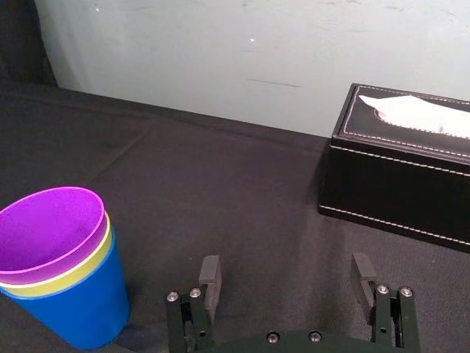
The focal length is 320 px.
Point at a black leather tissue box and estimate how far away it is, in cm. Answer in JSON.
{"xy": [437, 188], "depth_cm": 27.1}
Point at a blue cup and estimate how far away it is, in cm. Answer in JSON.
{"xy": [88, 314], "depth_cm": 19.4}
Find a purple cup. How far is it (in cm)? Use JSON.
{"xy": [53, 228], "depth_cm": 21.2}
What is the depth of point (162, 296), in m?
0.258
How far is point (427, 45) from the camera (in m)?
0.575
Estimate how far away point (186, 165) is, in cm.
39.7
